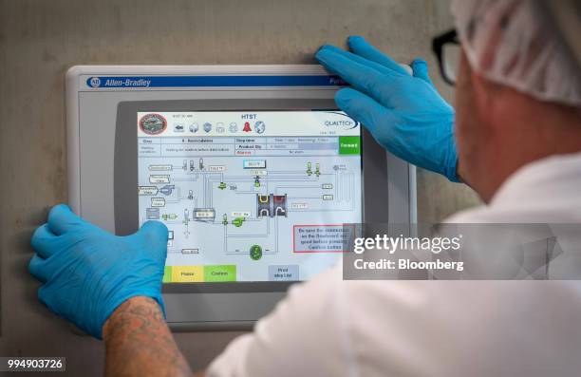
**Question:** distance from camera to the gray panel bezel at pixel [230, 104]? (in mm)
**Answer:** around 771 mm

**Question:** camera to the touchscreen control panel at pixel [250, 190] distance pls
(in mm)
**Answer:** around 775 mm

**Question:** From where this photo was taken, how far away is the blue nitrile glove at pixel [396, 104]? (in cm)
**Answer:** around 76.3 cm

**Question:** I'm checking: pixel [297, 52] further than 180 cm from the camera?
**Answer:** nope

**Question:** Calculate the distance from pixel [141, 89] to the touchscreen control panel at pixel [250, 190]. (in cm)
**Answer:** around 13.8 cm

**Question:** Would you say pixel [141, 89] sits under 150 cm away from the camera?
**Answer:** yep

